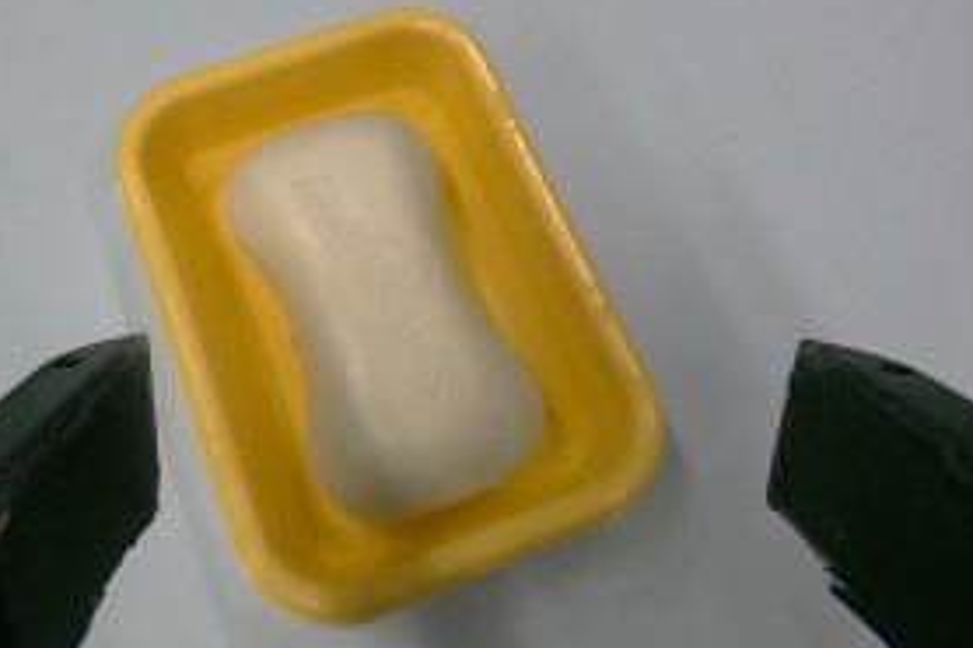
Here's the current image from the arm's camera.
Query: Ignore everything else; how wide is the yellow dish seen at (341, 565), in mm? Roughly is fine. Answer in JSON.
Result: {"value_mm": 91}
Query: How far is the yellow dish seen at (341, 565) from me, looking through this camera, in mm? Roughly is fine. Answer in JSON.
Result: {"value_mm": 158}
Query: Along its longest axis, how long is the yellow dish seen at (341, 565), in mm? Roughly is fine. Answer in JSON.
Result: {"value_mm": 128}
